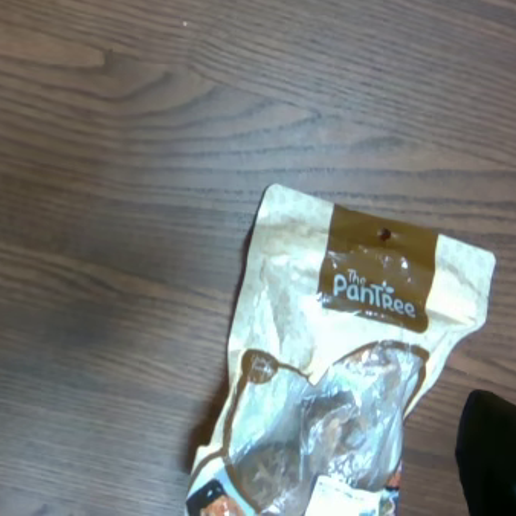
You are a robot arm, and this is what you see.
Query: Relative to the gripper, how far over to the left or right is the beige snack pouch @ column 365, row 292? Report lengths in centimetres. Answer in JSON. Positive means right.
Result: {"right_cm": 10.4}
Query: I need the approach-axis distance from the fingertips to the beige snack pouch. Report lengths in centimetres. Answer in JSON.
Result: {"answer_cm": 17.7}
